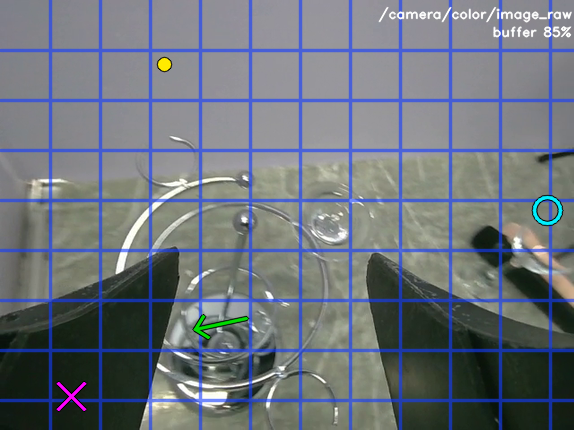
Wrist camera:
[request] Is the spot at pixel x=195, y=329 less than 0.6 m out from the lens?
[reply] Yes
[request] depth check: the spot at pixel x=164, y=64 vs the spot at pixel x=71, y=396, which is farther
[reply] The more distant is the spot at pixel x=164, y=64.
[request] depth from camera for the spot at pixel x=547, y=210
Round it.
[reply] Depth: 0.69 m.
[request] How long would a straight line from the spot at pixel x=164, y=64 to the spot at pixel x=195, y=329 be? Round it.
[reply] It's about 0.33 m.
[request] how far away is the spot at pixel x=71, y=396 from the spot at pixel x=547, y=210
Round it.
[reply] Around 0.83 m.
